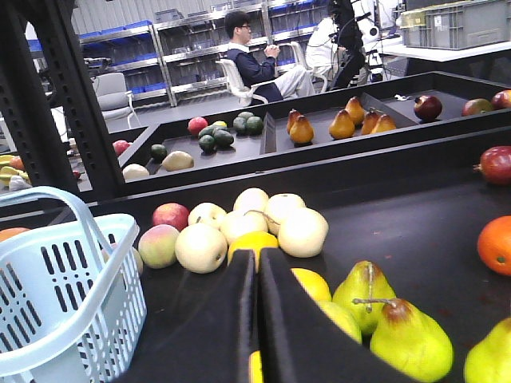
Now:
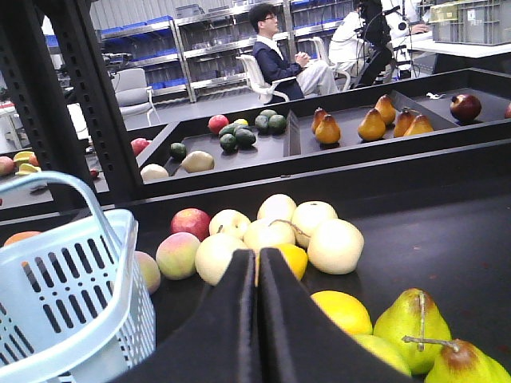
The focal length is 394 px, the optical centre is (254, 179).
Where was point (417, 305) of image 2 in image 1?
[367, 274]
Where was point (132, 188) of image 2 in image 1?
[114, 186]
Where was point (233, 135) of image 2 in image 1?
[212, 136]
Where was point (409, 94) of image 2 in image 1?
[379, 96]
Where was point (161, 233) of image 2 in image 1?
[143, 225]
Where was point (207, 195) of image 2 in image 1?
[187, 190]
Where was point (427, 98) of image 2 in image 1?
[395, 99]
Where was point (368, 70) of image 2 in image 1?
[342, 74]
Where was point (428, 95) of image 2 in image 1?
[396, 97]
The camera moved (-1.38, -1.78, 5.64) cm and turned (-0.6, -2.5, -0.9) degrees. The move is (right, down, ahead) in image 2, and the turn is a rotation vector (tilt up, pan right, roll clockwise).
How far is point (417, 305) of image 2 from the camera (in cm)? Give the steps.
In image 1: (367, 274)
Lens distortion: small
Corrected for the turn = (367, 274) rotated by (0.6, 2.5, 0.9) degrees = (384, 273)
Disparity in x = 384 − 417 = -33 px
Pixels from centre = 384 − 254 = 130 px
Depth = (focal length × move right − pixels from centre × move ahead) ÷ disparity = (394 × (-1.38) − 130 × 5.64) ÷ (-33) = (-543.72 − 733.2) ÷ (-33) = -1276.92 ÷ (-33) = 38.7 cm
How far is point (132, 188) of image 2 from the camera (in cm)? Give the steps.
In image 1: (114, 186)
Lens distortion: small
Corrected for the turn = (114, 186) rotated by (0.6, 2.5, 0.9) degrees = (133, 180)
Disparity in y = 180 − 188 = -8 px, too small to triangulate
Depth by eye ≈ 87.7 cm
